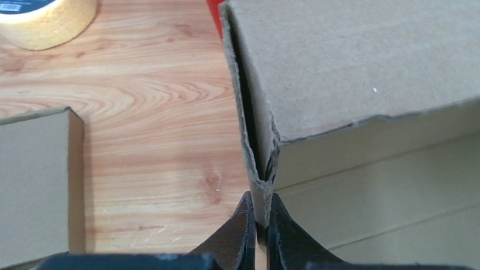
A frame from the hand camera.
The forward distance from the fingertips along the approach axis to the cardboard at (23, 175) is 6.1 cm.
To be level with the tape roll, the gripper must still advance 21.0 cm.
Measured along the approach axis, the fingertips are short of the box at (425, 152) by 9.1 cm.
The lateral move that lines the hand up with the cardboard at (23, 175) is 19.1 cm to the left.
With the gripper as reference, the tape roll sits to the left.
